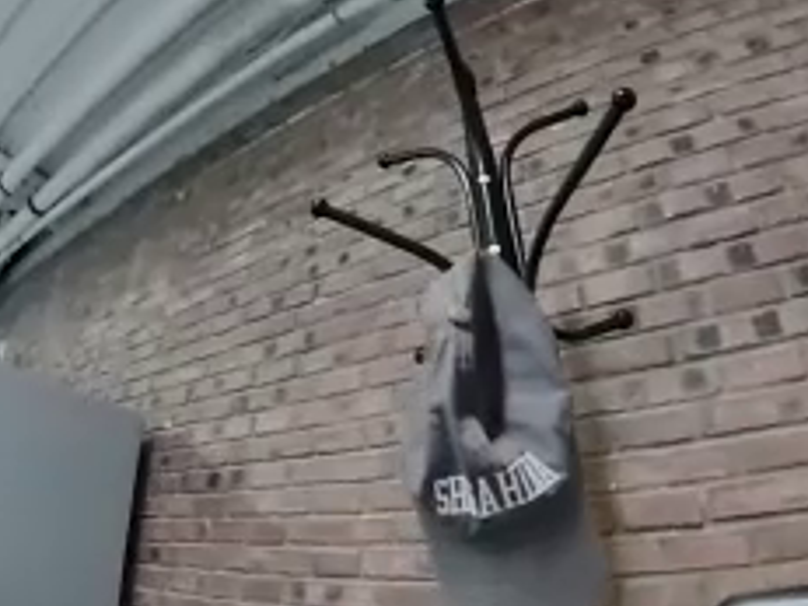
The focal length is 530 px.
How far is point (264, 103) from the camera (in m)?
1.688
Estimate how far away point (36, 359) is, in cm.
210.3
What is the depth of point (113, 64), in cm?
147.1
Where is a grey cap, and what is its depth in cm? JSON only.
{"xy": [491, 467], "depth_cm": 31.2}
